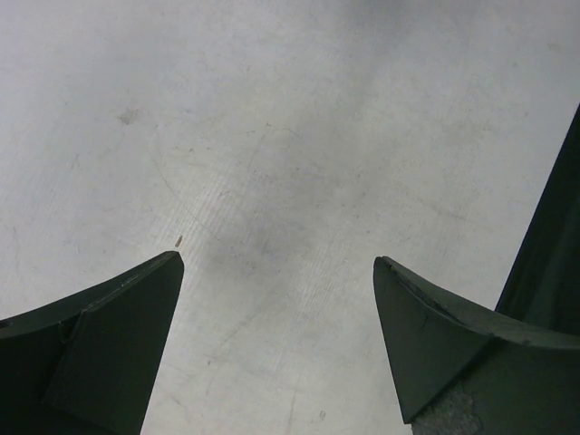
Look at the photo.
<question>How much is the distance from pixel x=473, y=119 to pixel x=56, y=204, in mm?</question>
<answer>440</answer>
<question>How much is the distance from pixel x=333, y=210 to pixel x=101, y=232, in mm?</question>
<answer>229</answer>
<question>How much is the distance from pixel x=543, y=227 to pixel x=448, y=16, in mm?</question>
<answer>262</answer>
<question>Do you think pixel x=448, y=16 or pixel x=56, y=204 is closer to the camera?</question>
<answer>pixel x=56, y=204</answer>
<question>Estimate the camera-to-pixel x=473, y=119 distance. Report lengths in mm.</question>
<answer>394</answer>
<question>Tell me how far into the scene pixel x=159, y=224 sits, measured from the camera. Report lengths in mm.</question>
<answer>346</answer>
